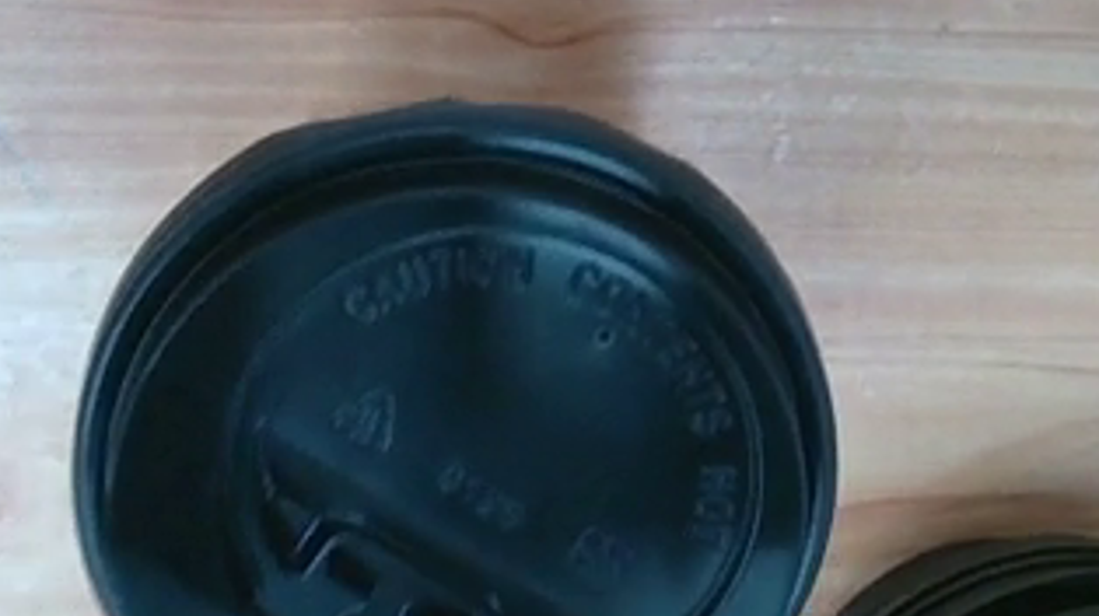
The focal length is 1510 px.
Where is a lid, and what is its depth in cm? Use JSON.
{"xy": [456, 474], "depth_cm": 16.7}
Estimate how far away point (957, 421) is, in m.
0.27
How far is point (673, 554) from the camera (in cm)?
17.0
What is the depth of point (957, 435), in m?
0.27
